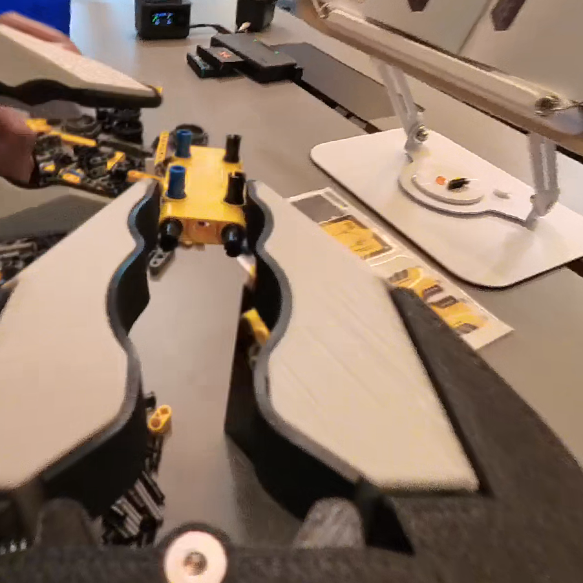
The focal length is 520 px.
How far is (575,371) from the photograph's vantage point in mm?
361

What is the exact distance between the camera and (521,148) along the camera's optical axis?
0.59 metres

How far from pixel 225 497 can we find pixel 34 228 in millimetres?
157

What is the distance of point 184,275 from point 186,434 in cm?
12.3

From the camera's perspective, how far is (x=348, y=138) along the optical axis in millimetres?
544

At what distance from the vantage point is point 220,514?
9.82 inches

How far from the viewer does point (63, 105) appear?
19.7cm

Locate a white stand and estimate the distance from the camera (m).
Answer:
(455,220), 0.461 m

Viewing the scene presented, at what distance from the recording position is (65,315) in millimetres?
84

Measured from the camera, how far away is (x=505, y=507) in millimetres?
69

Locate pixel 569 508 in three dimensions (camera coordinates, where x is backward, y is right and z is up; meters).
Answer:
(-0.071, 0.031, -0.025)

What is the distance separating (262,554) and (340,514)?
0.037 ft

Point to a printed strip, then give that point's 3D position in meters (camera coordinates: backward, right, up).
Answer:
(402, 270), at (-0.406, 0.076, 0.019)

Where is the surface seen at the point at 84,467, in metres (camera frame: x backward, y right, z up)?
(-0.065, -0.027, -0.022)

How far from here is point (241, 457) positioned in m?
0.27
